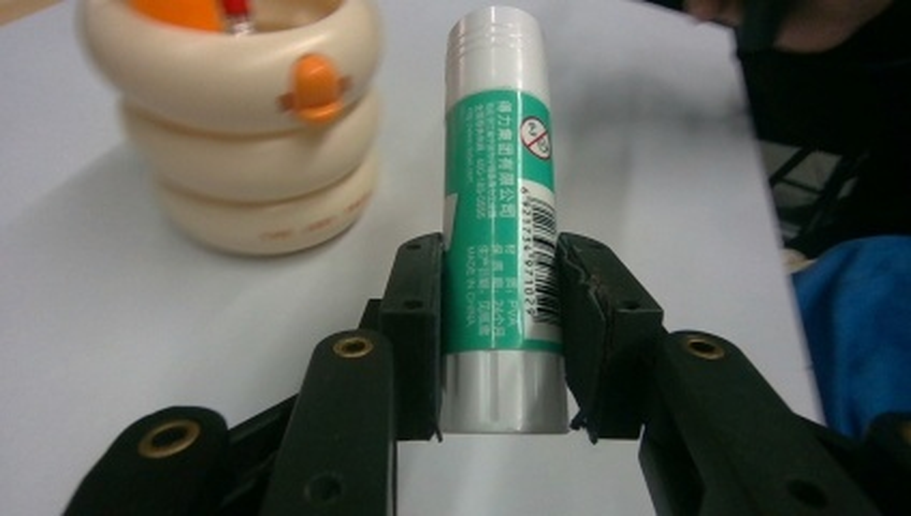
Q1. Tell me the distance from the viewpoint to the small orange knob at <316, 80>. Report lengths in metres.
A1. About 0.152 metres.

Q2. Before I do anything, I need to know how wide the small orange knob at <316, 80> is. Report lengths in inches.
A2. Maybe 0.6 inches.

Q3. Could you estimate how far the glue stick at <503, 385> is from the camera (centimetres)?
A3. 8.1 centimetres or so.

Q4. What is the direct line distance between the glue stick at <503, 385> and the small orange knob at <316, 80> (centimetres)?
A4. Around 12.0 centimetres, point to point.

